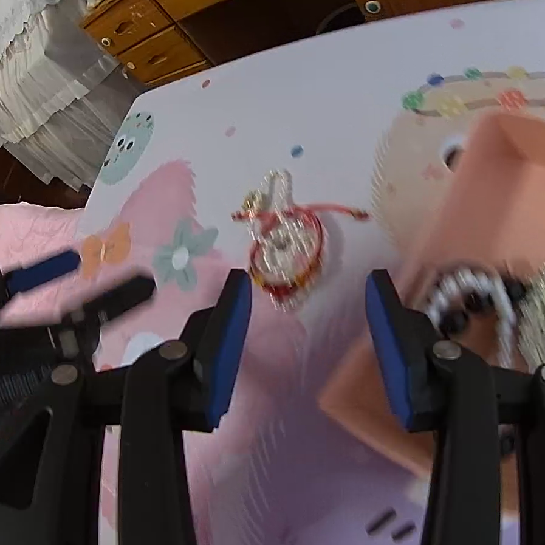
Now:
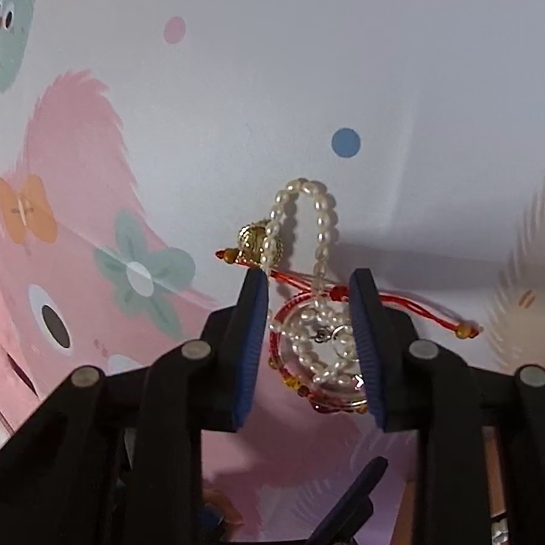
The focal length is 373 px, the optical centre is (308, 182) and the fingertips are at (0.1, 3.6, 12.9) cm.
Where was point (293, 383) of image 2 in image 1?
[261, 280]
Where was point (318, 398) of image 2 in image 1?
[275, 286]
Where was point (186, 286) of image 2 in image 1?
[209, 249]
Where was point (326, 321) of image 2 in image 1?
[285, 232]
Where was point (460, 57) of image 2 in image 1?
[341, 107]
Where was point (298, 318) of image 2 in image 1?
[269, 237]
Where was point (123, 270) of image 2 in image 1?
[170, 258]
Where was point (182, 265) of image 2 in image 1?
[210, 236]
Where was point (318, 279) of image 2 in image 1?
[281, 210]
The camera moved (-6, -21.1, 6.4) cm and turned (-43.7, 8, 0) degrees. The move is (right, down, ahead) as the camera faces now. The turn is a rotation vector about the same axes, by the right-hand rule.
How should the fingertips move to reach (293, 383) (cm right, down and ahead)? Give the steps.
Match in image 1: (261, 280)
Lens distortion: noticeable, but triangulation still works here
Without the rotation = (261, 280) rotated by (43.7, -8, 0) degrees = (196, -27)
Shift in y = -27 - 383 = -410 px
Pixels from centre = -27 - 182 = -209 px
Depth = (focal length · move down - pixels from centre · move ahead) / shift = (373 · (-21.1) - (-209) · 6.4) / (-410) = (-7870.3 - (-1337.6)) / (-410) = -6532.7 / (-410) = 15.9 cm
Right of the camera ≈ -0.7 cm
Down from the camera ≈ 9.6 cm
From the fingertips = (right, down, depth) - fingertips = (-0.7, 9.6, 15.9) - (0.1, 3.6, 12.9) = (-0.8, 6.0, 3.0) cm
Between the fingers? no
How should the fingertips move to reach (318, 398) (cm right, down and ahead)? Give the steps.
Match in image 1: (275, 286)
Lens distortion: noticeable, but triangulation still works here
Without the rotation = (275, 286) rotated by (43.7, -8, 0) degrees = (213, -19)
Shift in y = -19 - 398 = -417 px
Pixels from centre = -19 - 182 = -201 px
Depth = (focal length · move down - pixels from centre · move ahead) / shift = (373 · (-21.1) - (-201) · 6.4) / (-417) = (-7870.3 - (-1286.4)) / (-417) = -6583.9 / (-417) = 15.8 cm
Right of the camera ≈ 0.5 cm
Down from the camera ≈ 10.4 cm
From the fingertips = (right, down, depth) - fingertips = (0.5, 10.4, 15.8) - (0.1, 3.6, 12.9) = (0.4, 6.8, 2.9) cm
Between the fingers? no
